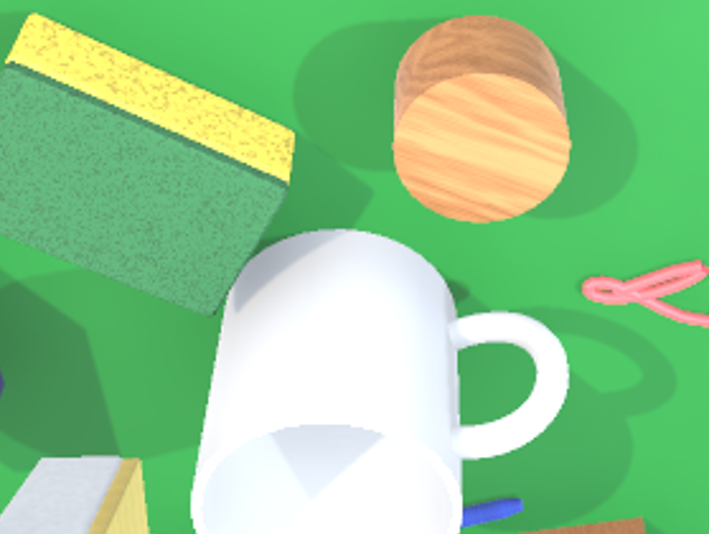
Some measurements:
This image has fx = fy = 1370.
In this image, which is closer: the plug at (491, 512) or the sponge at (123, 169)? the sponge
What depth would a depth sensor at the camera report for the cylinder at (479, 120)? In inches, please. 15.2 inches
How far is the mug at (359, 367) from where the picture was taken? In inches, please. 15.8 inches
Please verify whether the lens is less than 7 inches from the spot at pixel (156, 273). Return a boolean. false
Where along the depth axis is the spot at pixel (608, 11), counting from the camera? In inches, please. 15.8 inches
